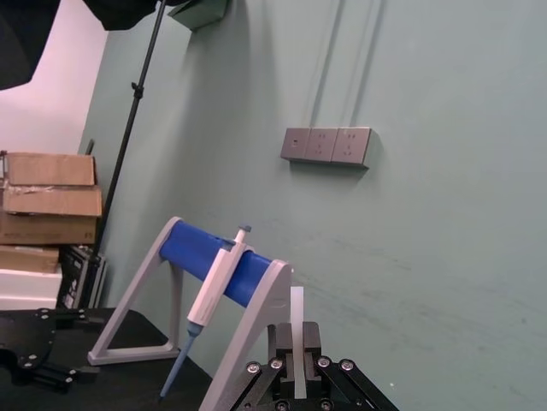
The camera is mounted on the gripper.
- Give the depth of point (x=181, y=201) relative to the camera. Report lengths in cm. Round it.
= 131
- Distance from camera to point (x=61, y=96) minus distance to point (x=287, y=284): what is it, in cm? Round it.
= 182
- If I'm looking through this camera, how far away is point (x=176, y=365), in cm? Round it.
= 44
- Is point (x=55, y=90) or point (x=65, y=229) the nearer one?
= point (x=65, y=229)
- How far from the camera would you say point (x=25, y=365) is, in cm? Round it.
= 34
